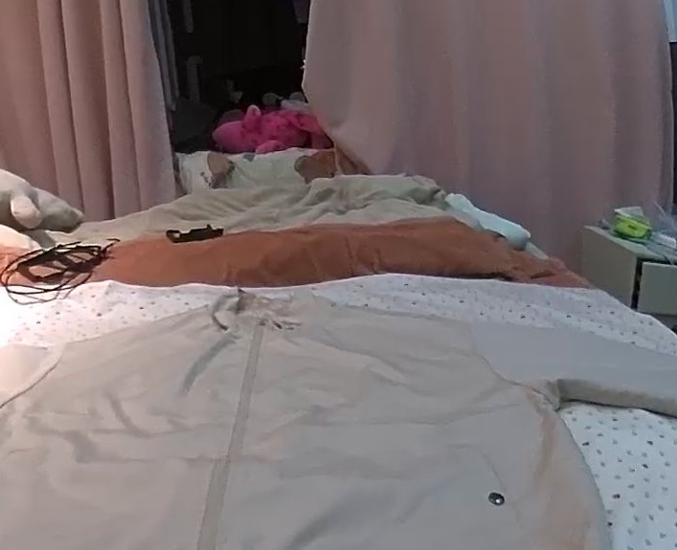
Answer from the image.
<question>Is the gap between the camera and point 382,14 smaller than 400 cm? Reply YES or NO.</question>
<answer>YES</answer>
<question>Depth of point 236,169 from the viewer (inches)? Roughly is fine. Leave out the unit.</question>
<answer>76</answer>
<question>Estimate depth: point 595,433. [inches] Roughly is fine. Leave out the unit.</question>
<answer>24</answer>
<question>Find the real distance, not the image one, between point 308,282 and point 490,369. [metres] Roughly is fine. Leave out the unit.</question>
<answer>0.45</answer>
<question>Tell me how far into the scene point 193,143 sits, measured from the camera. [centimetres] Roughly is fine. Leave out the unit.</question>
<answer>211</answer>
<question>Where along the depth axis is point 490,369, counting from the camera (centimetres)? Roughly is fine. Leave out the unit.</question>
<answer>74</answer>
